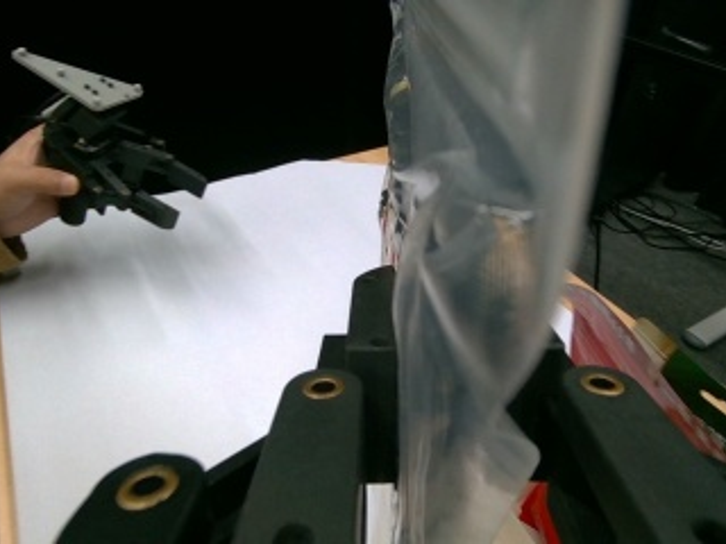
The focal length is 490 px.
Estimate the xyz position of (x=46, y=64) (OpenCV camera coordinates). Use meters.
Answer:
(-0.270, -0.177, 0.434)

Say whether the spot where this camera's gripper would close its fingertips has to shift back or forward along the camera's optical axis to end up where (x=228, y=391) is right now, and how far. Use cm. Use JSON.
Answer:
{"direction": "forward", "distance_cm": 32.3}

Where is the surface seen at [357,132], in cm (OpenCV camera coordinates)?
(-1.5, -42.8, 151.7)

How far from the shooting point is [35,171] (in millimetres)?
447

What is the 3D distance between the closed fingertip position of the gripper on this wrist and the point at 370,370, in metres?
0.03

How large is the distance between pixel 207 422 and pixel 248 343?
0.09m

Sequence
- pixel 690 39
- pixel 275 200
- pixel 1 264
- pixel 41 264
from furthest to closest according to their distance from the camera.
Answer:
1. pixel 690 39
2. pixel 275 200
3. pixel 41 264
4. pixel 1 264

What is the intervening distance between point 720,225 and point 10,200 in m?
2.21

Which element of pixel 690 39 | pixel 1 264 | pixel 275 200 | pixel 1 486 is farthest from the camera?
pixel 690 39

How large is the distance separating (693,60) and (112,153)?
3.564 feet

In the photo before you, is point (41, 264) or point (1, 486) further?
point (41, 264)

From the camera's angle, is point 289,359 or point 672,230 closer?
point 289,359

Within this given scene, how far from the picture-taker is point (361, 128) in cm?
151.7

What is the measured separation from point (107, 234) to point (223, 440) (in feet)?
1.06

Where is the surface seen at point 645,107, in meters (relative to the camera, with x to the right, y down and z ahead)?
(0.913, -0.531, 1.537)

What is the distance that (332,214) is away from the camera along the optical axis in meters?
0.64

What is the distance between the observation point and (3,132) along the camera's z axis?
1.05 meters

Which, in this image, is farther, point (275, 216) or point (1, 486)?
point (275, 216)

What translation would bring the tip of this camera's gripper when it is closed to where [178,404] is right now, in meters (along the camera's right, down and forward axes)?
(-0.169, 0.105, 0.310)

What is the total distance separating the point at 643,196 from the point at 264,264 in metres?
1.94

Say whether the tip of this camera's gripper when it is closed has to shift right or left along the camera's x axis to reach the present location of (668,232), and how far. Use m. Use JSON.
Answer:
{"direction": "right", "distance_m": 1.147}

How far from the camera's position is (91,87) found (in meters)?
0.44

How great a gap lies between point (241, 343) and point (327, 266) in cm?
13.9

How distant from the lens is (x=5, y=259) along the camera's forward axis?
1.578ft

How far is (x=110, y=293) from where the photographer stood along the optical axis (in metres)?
0.52

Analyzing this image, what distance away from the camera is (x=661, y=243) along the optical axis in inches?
69.08

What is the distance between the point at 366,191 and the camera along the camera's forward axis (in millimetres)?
687
